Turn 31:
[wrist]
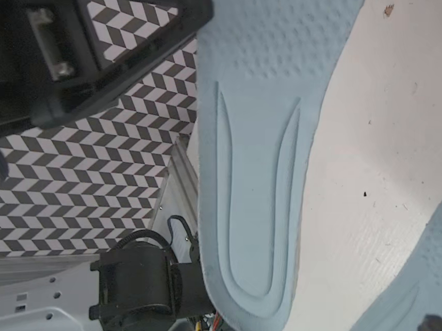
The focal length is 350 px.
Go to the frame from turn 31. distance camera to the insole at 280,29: 13.4 cm
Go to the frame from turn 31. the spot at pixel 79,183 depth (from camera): 66.2 cm
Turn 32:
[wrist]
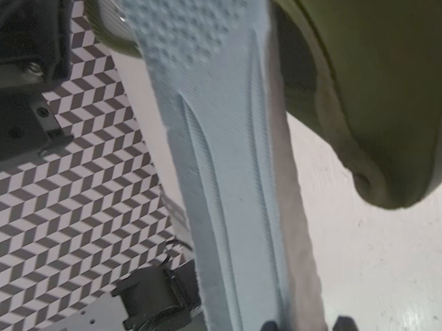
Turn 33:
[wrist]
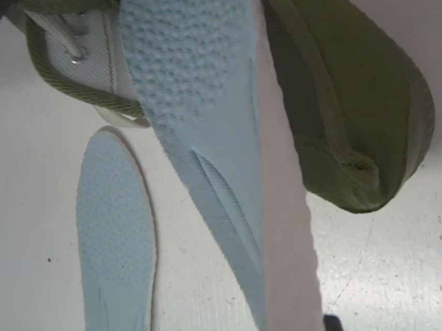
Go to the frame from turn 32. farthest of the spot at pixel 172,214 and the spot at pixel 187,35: the spot at pixel 172,214
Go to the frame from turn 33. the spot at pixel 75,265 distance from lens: 31.8 cm
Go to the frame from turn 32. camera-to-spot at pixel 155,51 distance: 10.8 cm
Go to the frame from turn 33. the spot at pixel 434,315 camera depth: 16.2 cm
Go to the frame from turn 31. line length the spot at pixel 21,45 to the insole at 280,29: 10.8 cm
